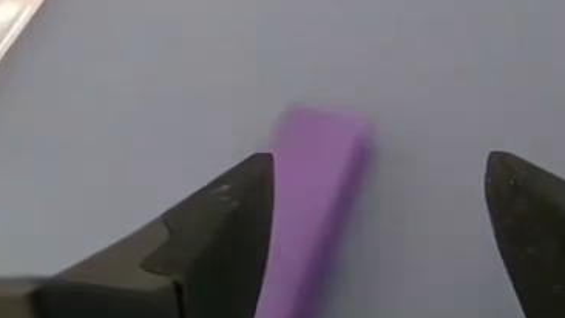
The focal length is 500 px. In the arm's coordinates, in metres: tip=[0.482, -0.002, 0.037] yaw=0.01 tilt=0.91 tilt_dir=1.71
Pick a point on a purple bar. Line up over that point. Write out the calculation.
Purple bar: pixel (306, 212)
Going straight down, the gripper lands at: (391, 230)
Gap right in the picture: about -0.023 m
Gap up in the picture: about 0.004 m
Picture right, in the arm's axes = (cos(yaw), sin(yaw)) = (cos(0.01), sin(0.01)) = (1.000, 0.010)
Picture up, in the arm's axes = (-sin(yaw), cos(yaw)) = (-0.010, 1.000)
Move = gap right * picture right + gap up * picture up = -0.023 * (1.000, 0.010) + 0.004 * (-0.010, 1.000) = (-0.023, 0.004) m
Goal = tip + move = (0.482, -0.002) + (-0.023, 0.004) = (0.459, 0.002) m
Distance to move = sqrt((-0.023)^2 + 0.004^2) = 0.023 m
Lined up already (within 0.02 m)? 0.023 >= 0.02, so no
